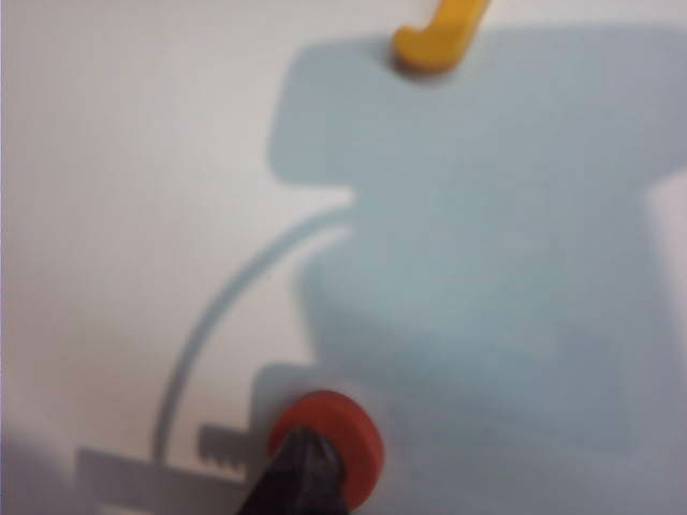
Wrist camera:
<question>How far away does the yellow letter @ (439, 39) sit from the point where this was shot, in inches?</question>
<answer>Close to 3.2 inches.</answer>
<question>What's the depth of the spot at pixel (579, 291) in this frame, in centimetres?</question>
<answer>The spot at pixel (579, 291) sits about 8.3 centimetres away.</answer>
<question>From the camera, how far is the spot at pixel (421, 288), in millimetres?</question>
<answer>Estimated at 90 millimetres.</answer>
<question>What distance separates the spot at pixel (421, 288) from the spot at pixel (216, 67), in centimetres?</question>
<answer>~5.9 centimetres</answer>
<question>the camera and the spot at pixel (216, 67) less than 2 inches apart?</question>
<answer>nope</answer>
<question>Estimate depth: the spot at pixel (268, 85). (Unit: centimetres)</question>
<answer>Close to 9.4 centimetres.</answer>
